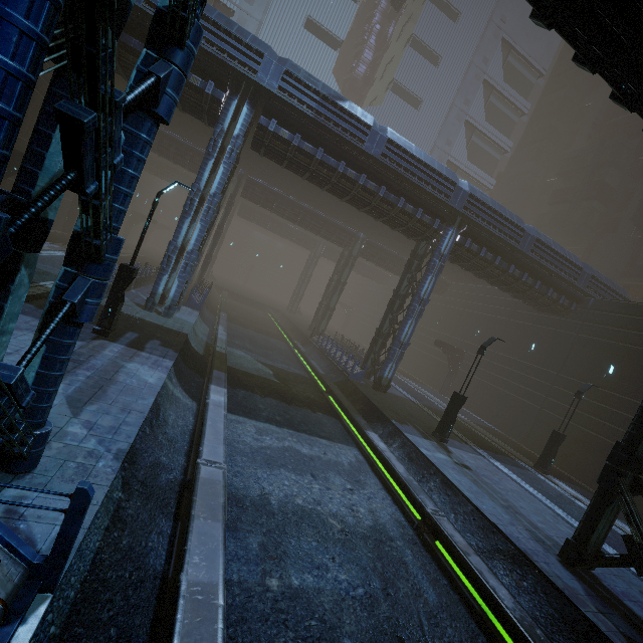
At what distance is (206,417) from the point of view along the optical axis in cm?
915

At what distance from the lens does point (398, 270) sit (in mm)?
36250

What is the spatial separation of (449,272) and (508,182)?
31051 millimetres

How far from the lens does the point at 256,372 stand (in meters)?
17.7

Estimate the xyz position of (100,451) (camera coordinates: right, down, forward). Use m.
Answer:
(-3.91, 2.30, 5.70)

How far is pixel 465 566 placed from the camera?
7758 millimetres

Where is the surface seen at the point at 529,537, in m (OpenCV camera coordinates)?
(6.22, 6.43, 9.59)

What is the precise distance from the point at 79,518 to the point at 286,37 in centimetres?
4917

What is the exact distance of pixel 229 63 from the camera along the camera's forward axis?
14422 millimetres

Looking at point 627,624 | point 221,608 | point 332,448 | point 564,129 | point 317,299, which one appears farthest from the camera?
point 317,299

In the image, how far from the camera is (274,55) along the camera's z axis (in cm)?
1553

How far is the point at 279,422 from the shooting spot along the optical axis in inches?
500

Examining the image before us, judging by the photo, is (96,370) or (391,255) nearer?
(96,370)

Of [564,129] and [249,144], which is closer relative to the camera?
[249,144]

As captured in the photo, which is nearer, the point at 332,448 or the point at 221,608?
the point at 221,608

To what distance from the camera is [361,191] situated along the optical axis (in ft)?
59.4

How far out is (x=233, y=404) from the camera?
492 inches

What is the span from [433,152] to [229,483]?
163 feet

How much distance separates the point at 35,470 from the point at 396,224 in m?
19.5

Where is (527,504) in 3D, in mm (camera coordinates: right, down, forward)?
(7817, 6942, 12172)

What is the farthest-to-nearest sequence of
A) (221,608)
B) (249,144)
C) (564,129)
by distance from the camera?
(564,129), (249,144), (221,608)

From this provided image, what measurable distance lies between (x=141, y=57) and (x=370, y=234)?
30.2 metres

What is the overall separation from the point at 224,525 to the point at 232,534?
109cm
